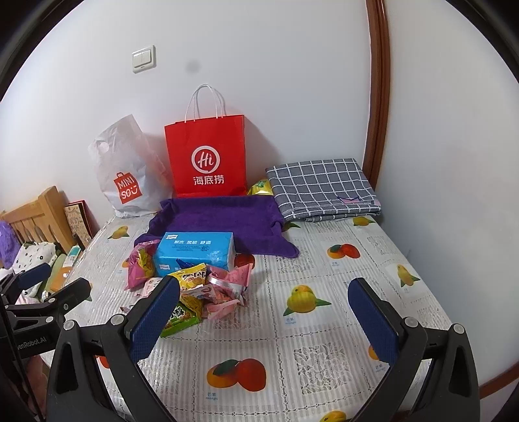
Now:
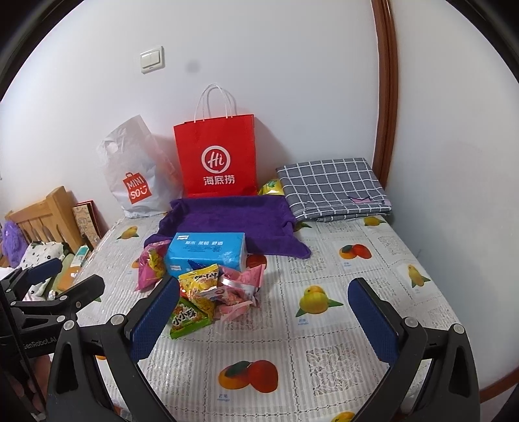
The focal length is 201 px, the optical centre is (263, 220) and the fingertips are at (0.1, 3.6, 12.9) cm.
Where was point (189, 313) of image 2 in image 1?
[178, 312]
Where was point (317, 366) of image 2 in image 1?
[304, 364]
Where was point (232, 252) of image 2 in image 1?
[219, 251]
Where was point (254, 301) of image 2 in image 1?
[242, 300]
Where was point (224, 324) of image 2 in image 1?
[212, 323]
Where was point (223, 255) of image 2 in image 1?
[211, 254]
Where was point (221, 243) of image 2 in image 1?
[209, 242]
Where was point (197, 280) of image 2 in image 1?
[185, 279]
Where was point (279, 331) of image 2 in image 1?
[267, 330]
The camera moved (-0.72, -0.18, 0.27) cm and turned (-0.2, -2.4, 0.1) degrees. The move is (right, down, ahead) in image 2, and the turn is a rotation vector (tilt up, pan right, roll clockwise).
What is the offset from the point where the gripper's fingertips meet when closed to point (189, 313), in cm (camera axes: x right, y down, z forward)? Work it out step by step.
In image 1: (178, 312)
Lens distortion: too large to triangulate
Depth by eye ≈ 27.8 cm
Right of the camera ≈ -11.7 cm
Down from the camera ≈ 14.7 cm
From the fingertips = (right, down, depth) - fingertips = (-11.7, 14.7, 27.8) - (0.1, 3.6, 12.9) = (-11.8, 11.1, 14.9) cm
Is that point where the fingertips would close? no
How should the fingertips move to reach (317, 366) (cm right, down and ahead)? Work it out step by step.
In image 1: (304, 364)
Lens distortion: too large to triangulate
Depth by eye ≈ 22.7 cm
Right of the camera ≈ 7.7 cm
Down from the camera ≈ 21.0 cm
From the fingertips = (right, down, depth) - fingertips = (7.7, 21.0, 22.7) - (0.1, 3.6, 12.9) = (7.6, 17.4, 9.8) cm
Is that point where the fingertips would close? no
